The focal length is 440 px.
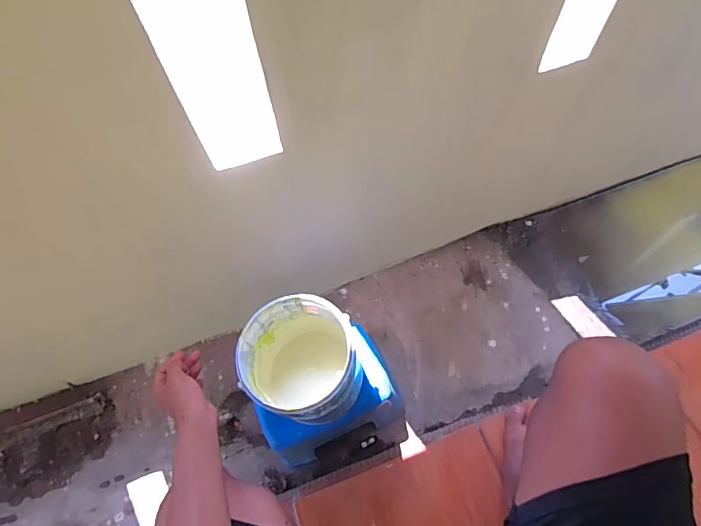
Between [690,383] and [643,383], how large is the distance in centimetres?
66.4

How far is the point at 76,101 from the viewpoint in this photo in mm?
728

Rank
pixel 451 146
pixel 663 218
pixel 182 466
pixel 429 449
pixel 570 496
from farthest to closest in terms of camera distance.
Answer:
pixel 663 218
pixel 429 449
pixel 451 146
pixel 182 466
pixel 570 496

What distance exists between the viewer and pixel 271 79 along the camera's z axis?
1.732 ft

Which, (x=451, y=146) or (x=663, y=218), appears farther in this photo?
(x=663, y=218)

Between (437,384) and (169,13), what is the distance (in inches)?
31.49

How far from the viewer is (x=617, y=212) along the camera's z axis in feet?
3.688

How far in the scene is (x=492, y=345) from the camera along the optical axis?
0.956 meters

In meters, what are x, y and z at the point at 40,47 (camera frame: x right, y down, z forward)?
(-0.471, -0.327, 0.667)

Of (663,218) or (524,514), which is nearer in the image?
(524,514)

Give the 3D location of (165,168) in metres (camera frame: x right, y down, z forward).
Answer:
(-0.375, -0.192, 0.891)

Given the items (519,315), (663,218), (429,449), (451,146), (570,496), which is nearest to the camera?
(570,496)

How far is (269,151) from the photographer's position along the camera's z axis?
61.2cm

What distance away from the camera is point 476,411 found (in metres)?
0.902

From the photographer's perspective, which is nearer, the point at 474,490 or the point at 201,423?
the point at 201,423

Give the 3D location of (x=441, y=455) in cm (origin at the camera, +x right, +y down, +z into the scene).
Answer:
(17.8, 37.5, 85.4)

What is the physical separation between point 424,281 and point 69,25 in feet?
2.692

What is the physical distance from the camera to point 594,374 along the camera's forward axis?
45.4 centimetres

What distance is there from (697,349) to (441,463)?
0.612 metres

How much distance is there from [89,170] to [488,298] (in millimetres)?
852

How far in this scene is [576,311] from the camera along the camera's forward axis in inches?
38.94

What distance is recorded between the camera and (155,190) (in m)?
0.894

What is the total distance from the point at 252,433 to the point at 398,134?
66.9cm
